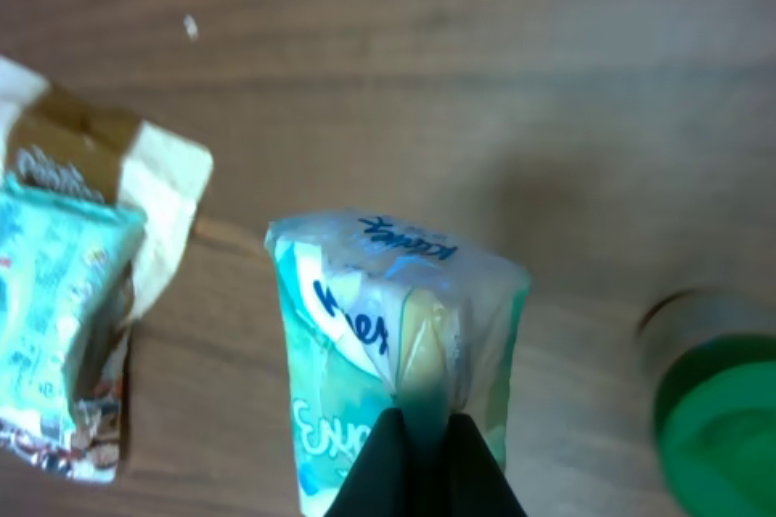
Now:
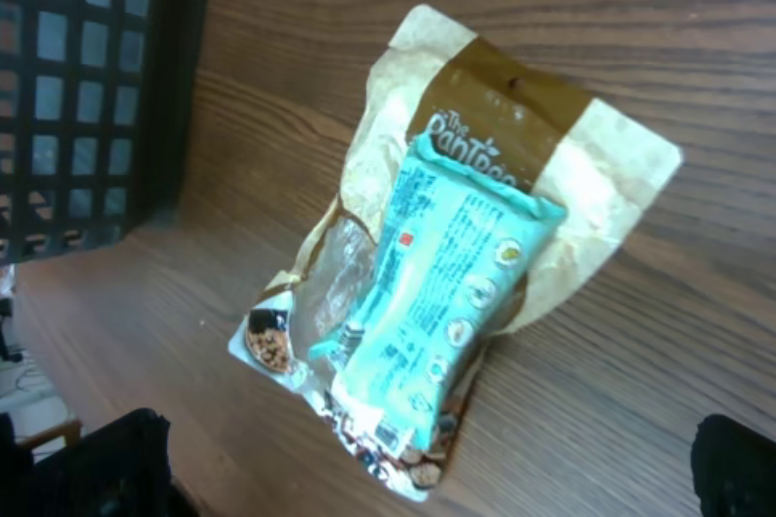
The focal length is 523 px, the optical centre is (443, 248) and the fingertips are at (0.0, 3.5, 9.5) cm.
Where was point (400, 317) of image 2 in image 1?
[20, 327]
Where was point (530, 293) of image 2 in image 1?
[136, 282]
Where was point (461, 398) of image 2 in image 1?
[117, 381]
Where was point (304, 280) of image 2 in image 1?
out of view
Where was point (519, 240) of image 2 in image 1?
[102, 243]
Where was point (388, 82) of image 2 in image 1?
out of view
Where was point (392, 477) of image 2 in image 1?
[76, 468]
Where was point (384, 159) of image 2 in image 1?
out of view
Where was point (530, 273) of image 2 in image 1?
[133, 266]
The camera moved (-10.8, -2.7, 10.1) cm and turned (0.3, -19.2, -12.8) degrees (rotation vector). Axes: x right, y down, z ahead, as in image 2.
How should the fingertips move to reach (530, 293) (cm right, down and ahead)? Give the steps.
Match in image 1: (136, 282)
Lens distortion: small
With the camera's turn undone = (136, 282) rotated by (-0.3, 19.2, 12.8) degrees = (338, 238)
Shift in x = 338 - 530 = -192 px
Pixels from centre = 338 - 443 = -105 px
Depth = (focal length * move right - pixels from centre * move ahead) / shift = (523 * (-10.8) - (-105) * 10.1) / (-192) = (-5648.4 - (-1060.5)) / (-192) = -4587.9 / (-192) = 23.9 cm
Right of the camera = (x - centre x) * depth / focal length = (530 - 443) * 23.9 / 523 = 4.0 cm
Down from the camera = (y - centre y) * depth / focal length = (293 - 248) * 23.9 / 523 = 2.1 cm
From the fingertips = (right, down, depth) - fingertips = (4.0, 2.1, 23.9) - (0.0, 3.5, 9.5) = (4.0, -1.4, 14.4) cm
Between the fingers? no
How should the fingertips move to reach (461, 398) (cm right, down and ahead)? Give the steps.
Match in image 1: (117, 381)
Lens distortion: small
With the camera's turn undone = (117, 381) rotated by (-0.3, 19.2, 12.8) degrees = (306, 318)
Shift in x = 306 - 461 = -155 px
Pixels from centre = 306 - 443 = -137 px
Depth = (focal length * move right - pixels from centre * move ahead) / shift = (523 * (-10.8) - (-137) * 10.1) / (-155) = (-5648.4 - (-1383.7)) / (-155) = -4264.7 / (-155) = 27.5 cm
Right of the camera = (x - centre x) * depth / focal length = (461 - 443) * 27.5 / 523 = 0.9 cm
Down from the camera = (y - centre y) * depth / focal length = (398 - 248) * 27.5 / 523 = 7.9 cm
From the fingertips = (right, down, depth) - fingertips = (0.9, 7.9, 27.5) - (0.0, 3.5, 9.5) = (0.9, 4.4, 18.0) cm
Between the fingers? no
